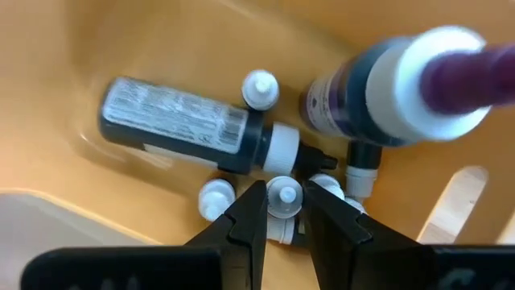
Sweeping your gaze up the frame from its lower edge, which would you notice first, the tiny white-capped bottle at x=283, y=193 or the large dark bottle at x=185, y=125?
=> the tiny white-capped bottle
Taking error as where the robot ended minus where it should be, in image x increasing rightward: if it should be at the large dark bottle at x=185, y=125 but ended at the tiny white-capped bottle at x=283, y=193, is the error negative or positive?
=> positive
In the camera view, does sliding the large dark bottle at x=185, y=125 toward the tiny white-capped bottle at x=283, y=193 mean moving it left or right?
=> right
